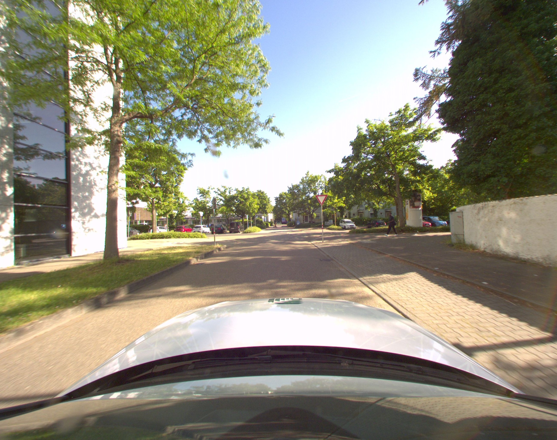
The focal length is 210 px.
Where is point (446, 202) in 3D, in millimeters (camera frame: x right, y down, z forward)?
(33173, -3150, 42045)

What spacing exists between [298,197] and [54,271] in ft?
125

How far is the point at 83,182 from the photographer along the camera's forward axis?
10.7 metres

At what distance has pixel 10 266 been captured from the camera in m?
7.76

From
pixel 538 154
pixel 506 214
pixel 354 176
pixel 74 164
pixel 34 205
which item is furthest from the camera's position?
pixel 354 176

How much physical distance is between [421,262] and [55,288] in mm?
9476

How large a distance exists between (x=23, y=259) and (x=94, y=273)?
4547mm

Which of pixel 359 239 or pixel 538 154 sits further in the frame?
pixel 359 239

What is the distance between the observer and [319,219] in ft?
170

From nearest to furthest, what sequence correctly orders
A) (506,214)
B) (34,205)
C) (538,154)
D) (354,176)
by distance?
(506,214) → (538,154) → (34,205) → (354,176)

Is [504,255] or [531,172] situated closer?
[504,255]

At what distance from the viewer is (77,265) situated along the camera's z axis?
809cm

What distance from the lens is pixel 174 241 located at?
56.4 feet

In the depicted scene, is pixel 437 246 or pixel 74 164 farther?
pixel 74 164

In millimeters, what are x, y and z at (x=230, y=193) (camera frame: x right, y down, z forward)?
(-10590, -5030, 42453)

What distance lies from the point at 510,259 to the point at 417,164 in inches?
559

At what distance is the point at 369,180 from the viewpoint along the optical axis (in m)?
18.8

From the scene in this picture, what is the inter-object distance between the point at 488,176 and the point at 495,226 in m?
2.63

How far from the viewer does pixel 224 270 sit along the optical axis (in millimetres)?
6860

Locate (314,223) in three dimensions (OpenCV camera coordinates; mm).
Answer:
(6695, 1005, 42878)

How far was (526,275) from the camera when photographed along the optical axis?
4.52 m

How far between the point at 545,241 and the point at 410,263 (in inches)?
117

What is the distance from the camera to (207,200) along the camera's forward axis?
141 ft
